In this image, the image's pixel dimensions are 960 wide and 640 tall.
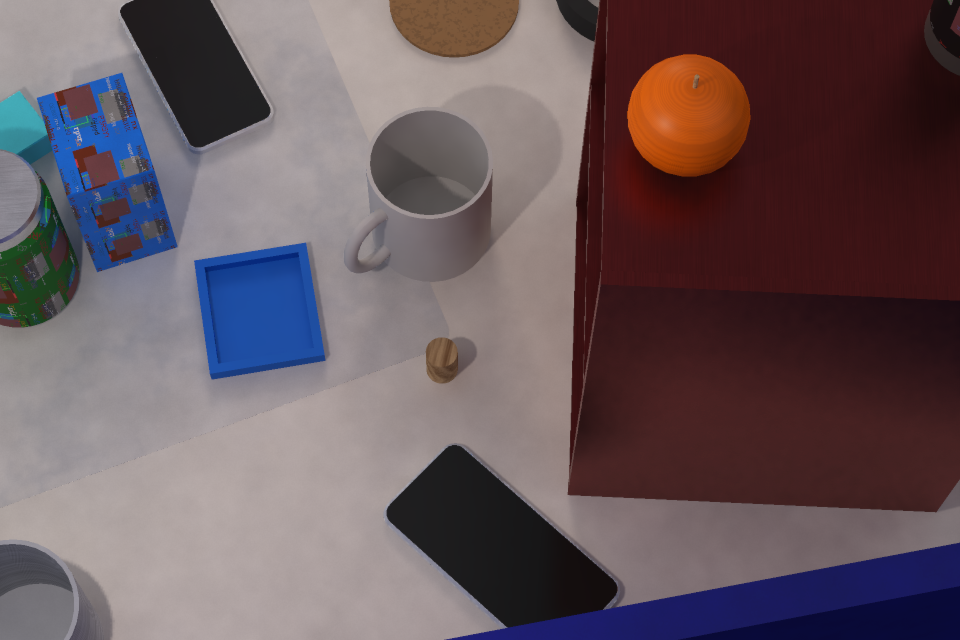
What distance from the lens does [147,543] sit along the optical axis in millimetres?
1326

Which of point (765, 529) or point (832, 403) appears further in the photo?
point (765, 529)

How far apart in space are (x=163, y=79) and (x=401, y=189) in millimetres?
203

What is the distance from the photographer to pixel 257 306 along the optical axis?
139.6 cm

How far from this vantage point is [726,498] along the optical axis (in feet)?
4.378

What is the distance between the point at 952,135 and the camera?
1.066m

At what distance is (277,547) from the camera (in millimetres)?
1326

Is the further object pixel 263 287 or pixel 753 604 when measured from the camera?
pixel 263 287

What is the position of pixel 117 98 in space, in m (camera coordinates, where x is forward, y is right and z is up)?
(1.330, -0.249, 0.152)

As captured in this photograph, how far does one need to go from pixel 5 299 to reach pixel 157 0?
290 millimetres

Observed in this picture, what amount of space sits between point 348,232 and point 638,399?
0.335 metres

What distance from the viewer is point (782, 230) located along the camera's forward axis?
1042 mm

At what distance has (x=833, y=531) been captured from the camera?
4.378 ft

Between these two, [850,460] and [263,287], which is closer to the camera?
[850,460]

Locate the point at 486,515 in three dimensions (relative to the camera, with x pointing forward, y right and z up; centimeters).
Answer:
(132.8, 0.4, -13.4)

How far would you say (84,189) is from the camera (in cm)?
130.2

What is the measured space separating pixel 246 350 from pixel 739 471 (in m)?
0.361

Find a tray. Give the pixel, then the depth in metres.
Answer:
[259,311], 1.394 metres
